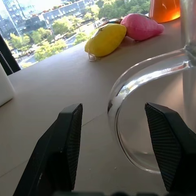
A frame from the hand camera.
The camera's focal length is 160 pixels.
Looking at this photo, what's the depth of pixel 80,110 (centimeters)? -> Approximately 9.8 cm
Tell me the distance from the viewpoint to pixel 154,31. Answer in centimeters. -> Approximately 35.7 cm
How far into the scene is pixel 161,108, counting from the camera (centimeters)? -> Approximately 8.5 cm
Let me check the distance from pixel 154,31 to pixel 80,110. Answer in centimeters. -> Approximately 33.0 cm
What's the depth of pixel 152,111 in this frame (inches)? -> Approximately 3.6 in
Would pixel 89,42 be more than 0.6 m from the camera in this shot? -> Nope
